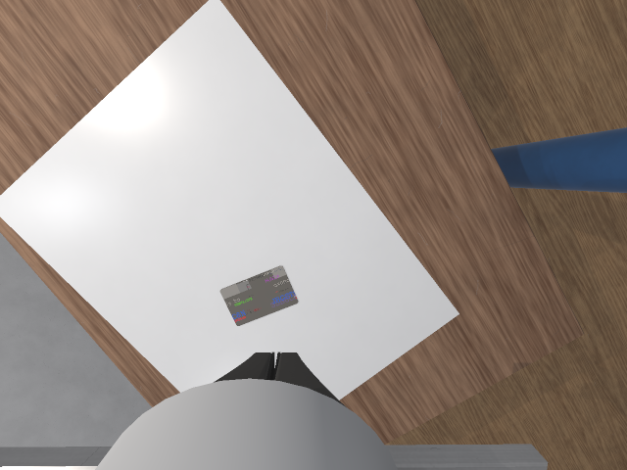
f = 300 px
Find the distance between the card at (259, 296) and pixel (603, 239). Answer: roughly 132.8 cm
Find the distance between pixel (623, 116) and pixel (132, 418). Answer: roughly 170.9 cm
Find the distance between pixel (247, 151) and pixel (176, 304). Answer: roughly 21.0 cm
